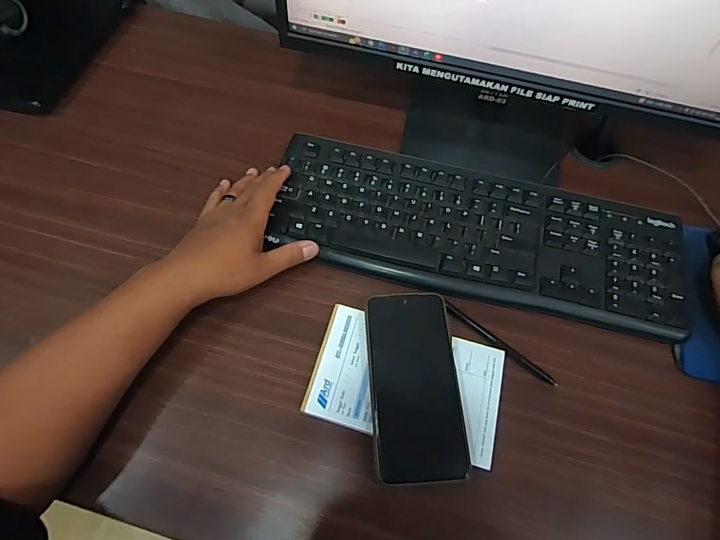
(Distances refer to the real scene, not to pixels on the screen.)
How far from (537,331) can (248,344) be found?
279 millimetres

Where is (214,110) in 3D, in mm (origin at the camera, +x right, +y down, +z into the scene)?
(-184, -201, 537)

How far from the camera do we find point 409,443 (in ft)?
1.179

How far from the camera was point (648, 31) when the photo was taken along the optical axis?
0.382 meters

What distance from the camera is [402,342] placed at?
0.393 metres

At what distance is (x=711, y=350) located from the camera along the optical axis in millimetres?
413

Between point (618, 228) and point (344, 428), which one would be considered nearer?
point (344, 428)

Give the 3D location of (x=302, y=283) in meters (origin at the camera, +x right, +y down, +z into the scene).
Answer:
(-0.059, 0.014, 0.434)

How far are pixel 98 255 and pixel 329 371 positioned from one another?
270 mm

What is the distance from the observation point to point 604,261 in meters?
0.438

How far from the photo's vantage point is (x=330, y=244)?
43.6 cm

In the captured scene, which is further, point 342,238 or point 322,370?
point 342,238

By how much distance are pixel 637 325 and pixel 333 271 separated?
303 mm

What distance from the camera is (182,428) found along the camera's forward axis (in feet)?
1.204

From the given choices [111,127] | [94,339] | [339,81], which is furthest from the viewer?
[339,81]

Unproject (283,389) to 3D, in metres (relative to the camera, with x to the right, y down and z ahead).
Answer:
(-0.069, 0.108, 0.383)

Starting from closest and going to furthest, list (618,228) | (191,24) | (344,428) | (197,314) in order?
(344,428) < (197,314) < (618,228) < (191,24)

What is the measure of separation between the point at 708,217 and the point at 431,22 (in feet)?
1.249

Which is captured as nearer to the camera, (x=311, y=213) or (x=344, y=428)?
(x=344, y=428)

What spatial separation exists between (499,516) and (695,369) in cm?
24.0

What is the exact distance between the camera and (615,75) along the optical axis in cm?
41.9

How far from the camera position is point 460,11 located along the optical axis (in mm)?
407

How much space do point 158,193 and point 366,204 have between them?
0.229 meters
